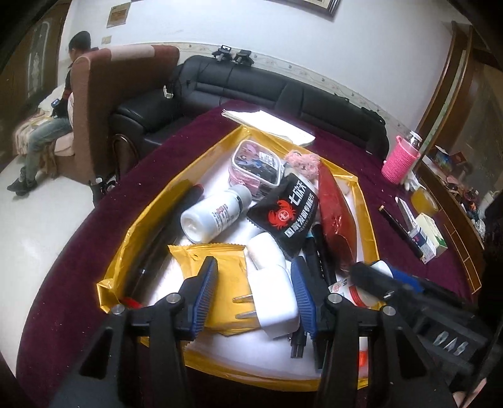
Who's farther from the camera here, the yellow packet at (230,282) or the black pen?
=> The black pen.
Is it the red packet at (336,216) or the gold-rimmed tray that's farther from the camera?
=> The red packet.
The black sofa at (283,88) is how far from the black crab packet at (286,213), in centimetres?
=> 132.4 cm.
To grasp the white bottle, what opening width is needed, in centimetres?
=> 3.2 cm.
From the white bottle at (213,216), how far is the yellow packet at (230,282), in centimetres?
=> 5.5 cm.
